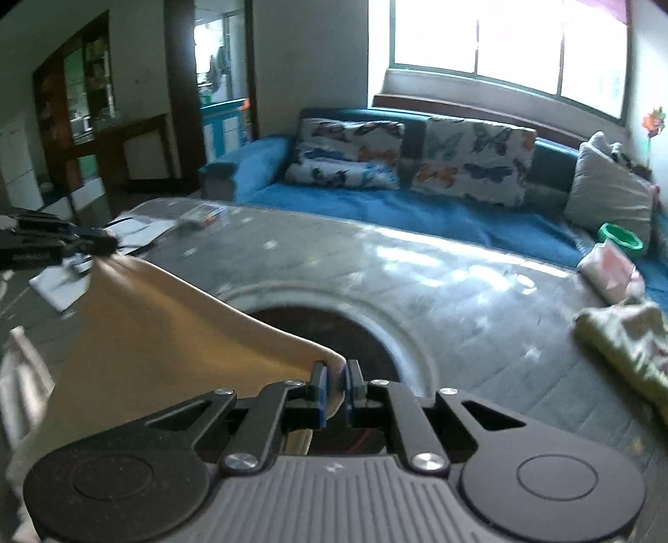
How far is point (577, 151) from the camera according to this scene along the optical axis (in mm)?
1411

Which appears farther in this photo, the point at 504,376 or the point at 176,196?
the point at 176,196

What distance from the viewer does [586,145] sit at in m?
1.26

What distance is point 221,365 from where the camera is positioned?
165 millimetres

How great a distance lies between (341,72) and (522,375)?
193.7 cm

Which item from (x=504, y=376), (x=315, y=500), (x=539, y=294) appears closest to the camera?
(x=315, y=500)

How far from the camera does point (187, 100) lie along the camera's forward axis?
2.20 meters

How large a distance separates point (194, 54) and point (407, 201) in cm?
219.4

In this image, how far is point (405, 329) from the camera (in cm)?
35.2

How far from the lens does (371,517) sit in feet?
0.13

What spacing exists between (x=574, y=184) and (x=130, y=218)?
6.371ft

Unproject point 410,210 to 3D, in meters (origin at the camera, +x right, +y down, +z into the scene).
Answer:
(0.336, -0.274, 1.369)

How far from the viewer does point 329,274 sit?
439mm

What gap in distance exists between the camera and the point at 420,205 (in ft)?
4.64

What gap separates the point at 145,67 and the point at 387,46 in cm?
201.4

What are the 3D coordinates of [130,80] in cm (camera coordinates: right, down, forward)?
(-182.5, -176.5, 205.8)

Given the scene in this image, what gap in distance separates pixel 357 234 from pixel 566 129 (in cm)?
235.9

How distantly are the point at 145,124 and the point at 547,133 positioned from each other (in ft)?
9.99

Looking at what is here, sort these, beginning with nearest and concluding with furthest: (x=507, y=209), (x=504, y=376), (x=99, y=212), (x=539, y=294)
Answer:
(x=504, y=376)
(x=539, y=294)
(x=507, y=209)
(x=99, y=212)

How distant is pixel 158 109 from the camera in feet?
7.06

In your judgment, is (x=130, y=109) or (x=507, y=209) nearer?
(x=507, y=209)

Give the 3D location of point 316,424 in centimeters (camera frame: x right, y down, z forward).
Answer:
(-0.6, 4.6, 8.9)

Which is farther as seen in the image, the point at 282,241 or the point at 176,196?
the point at 176,196
